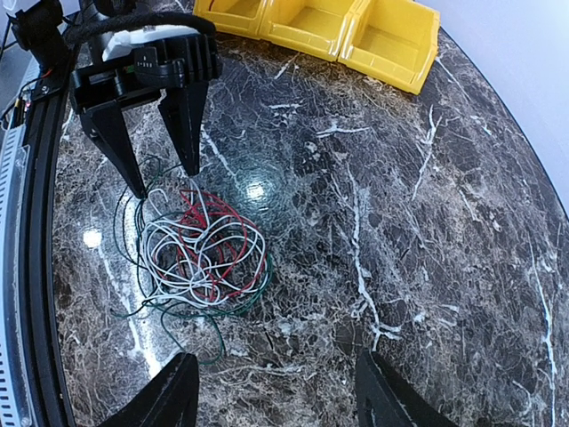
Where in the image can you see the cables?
[199, 253]

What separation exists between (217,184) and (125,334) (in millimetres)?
186

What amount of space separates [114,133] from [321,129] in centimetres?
24.7

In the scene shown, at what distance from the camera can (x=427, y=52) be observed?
1.114 feet

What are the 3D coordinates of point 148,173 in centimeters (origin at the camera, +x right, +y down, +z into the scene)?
(-14.8, -4.8, 33.0)

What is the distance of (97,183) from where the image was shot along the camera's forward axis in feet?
1.063

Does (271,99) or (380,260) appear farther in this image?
(271,99)

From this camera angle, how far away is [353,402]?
244mm

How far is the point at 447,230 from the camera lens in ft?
1.022

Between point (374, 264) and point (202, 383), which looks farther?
point (374, 264)

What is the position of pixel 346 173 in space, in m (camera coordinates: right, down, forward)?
(0.079, -0.046, 0.336)

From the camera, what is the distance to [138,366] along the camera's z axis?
25.0cm

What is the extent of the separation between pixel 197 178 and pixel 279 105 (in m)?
0.141

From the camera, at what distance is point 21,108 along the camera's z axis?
372 millimetres

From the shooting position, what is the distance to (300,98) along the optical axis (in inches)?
14.87

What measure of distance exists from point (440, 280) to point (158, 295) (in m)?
0.292

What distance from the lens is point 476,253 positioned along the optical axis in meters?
0.301

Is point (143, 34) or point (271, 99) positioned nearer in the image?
point (143, 34)
